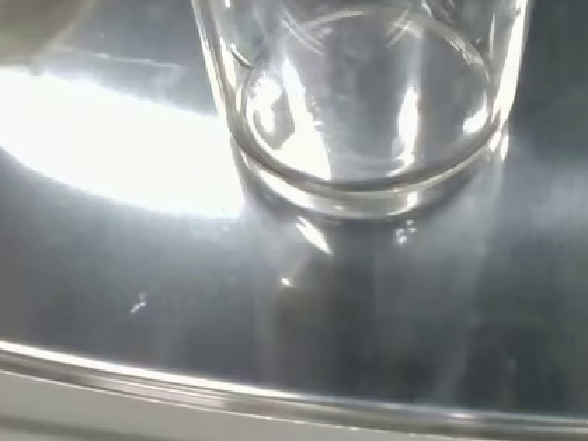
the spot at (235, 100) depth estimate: 200 millimeters
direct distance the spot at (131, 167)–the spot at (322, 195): 45 millimeters
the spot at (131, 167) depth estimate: 194 millimeters
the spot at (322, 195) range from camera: 184 millimeters
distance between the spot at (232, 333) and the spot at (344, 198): 39 millimeters
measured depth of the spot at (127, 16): 223 millimeters
